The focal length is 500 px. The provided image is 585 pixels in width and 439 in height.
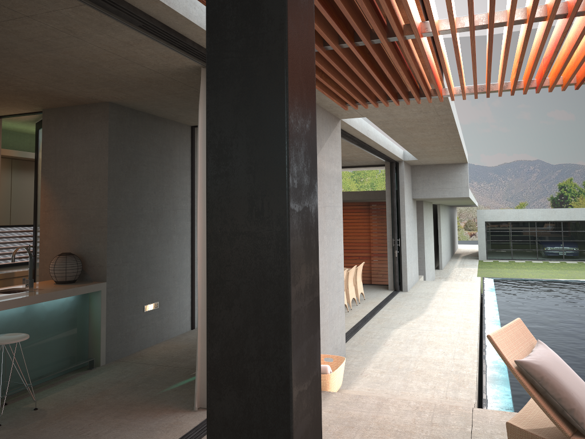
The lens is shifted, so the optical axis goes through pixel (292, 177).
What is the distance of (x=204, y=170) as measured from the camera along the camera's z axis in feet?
14.5

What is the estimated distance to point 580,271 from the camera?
21617 mm

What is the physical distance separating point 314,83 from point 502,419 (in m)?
4.15

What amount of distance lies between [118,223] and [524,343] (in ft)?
14.4

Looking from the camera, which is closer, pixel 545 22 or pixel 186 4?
pixel 545 22

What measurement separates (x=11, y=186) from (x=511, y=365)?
676 cm

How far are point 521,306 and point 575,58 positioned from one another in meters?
7.74

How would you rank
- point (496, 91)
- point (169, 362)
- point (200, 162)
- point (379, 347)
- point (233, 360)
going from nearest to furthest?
point (233, 360) → point (200, 162) → point (496, 91) → point (169, 362) → point (379, 347)

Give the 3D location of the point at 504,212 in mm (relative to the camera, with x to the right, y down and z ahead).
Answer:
(11632, 1931, 27670)

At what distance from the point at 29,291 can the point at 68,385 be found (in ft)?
3.24

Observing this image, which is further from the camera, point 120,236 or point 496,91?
point 120,236

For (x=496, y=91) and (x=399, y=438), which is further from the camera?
(x=496, y=91)

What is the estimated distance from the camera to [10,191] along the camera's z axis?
7153 mm

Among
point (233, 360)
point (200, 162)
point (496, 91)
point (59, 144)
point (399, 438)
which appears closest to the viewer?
point (233, 360)

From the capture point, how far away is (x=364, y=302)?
36.1ft

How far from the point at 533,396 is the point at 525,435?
255 millimetres

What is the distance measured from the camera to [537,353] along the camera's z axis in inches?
135

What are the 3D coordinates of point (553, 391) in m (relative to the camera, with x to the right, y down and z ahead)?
(1.63, 1.34, 3.15)

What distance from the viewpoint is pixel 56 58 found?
421 centimetres

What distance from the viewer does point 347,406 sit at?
14.1 ft

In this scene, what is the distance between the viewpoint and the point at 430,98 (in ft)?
16.7

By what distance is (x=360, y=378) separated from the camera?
19.6ft

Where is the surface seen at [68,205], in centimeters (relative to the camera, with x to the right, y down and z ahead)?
(-263, 33, 592)
